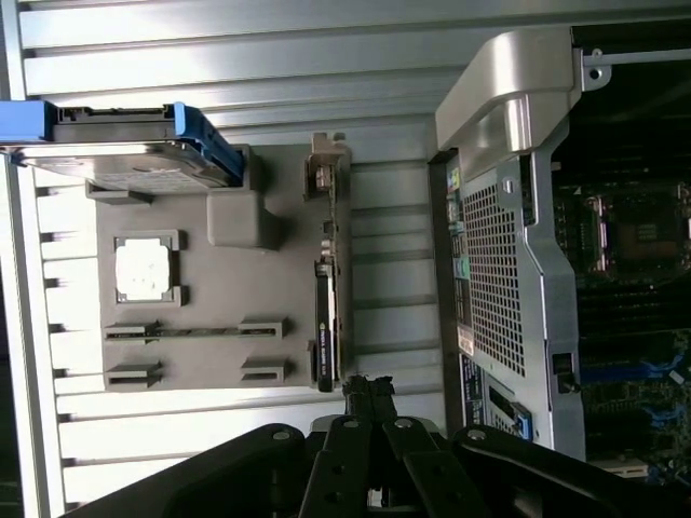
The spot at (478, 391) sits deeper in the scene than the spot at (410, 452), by 26 cm.
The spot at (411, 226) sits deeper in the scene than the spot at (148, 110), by 16 cm.
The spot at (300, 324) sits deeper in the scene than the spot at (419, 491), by 29 cm.
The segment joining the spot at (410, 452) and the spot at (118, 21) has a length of 43 cm.
